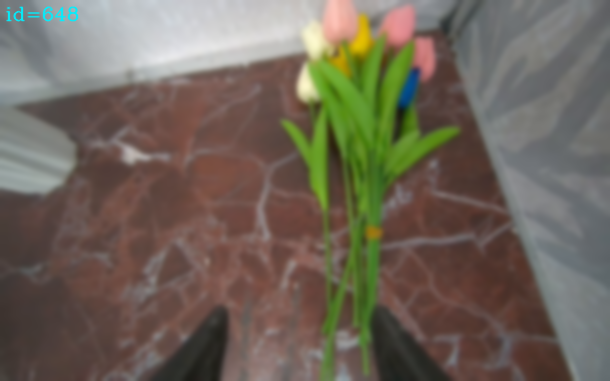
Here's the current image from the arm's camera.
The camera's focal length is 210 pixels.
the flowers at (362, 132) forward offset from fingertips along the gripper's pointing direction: 17 cm.
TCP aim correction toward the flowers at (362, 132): Right 7 cm; up 4 cm.
